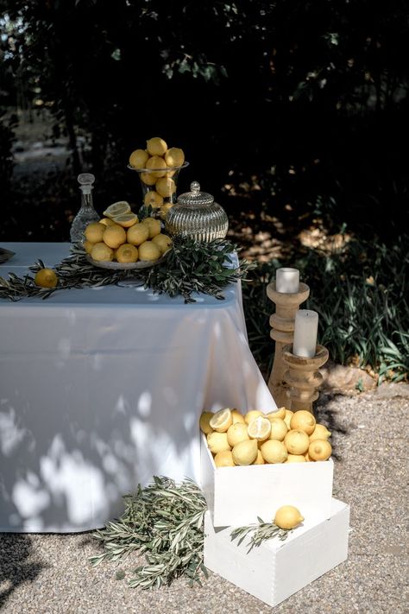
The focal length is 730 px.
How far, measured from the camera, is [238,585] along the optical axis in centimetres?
250

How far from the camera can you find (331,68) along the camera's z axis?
15.2 feet

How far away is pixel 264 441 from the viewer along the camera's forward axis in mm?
2482

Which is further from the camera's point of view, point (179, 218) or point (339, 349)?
point (339, 349)

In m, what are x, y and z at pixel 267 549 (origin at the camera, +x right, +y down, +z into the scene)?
(0.20, 0.78, 2.35)

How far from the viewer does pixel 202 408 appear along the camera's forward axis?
8.71 ft

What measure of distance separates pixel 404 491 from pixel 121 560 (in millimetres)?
1212

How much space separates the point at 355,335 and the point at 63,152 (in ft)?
19.0

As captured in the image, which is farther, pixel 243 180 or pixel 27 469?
pixel 243 180

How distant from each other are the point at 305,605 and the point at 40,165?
6.67 m

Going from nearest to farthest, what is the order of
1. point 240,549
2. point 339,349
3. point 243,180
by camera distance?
point 240,549
point 339,349
point 243,180

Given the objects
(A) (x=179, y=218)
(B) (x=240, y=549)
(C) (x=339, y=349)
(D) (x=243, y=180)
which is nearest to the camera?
(B) (x=240, y=549)

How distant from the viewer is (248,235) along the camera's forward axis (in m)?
6.07

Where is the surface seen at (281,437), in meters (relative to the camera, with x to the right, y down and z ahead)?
(0.26, 0.44, 2.50)

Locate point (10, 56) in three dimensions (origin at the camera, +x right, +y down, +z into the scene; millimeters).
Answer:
(-1233, -1593, 4668)

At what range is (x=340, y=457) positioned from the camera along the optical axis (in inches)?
131

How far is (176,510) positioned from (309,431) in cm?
57

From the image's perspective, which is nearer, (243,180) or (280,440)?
(280,440)

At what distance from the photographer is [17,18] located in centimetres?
490

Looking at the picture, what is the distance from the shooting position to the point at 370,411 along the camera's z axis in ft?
12.3

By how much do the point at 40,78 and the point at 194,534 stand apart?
12.4ft

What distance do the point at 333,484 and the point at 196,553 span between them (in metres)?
0.77

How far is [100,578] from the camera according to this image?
2.56m
